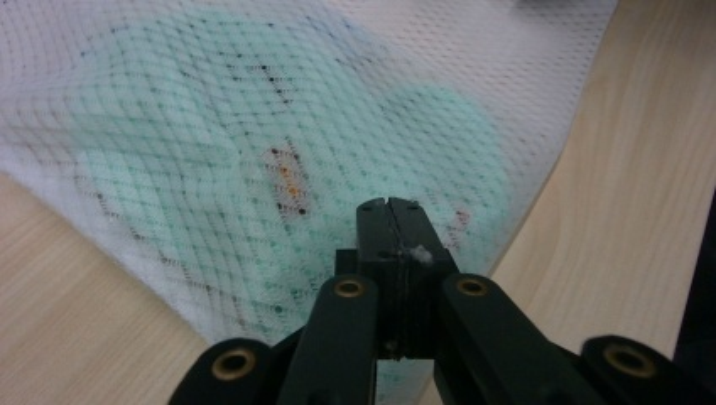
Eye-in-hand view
Q: Who's closer to the camera, the point at (125, 321) or the point at (622, 221)?
A: Comparing the point at (125, 321) and the point at (622, 221), the smaller distance from the camera belongs to the point at (125, 321).
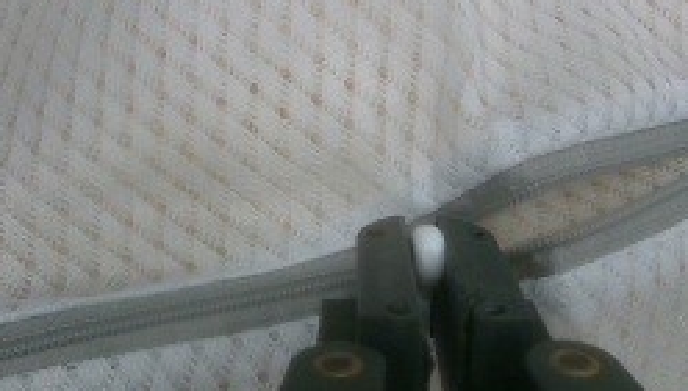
Q: Who's closer to the camera, the point at (448, 12) or the point at (259, 270)?
A: Comparing the point at (448, 12) and the point at (259, 270), the smaller distance from the camera belongs to the point at (259, 270).
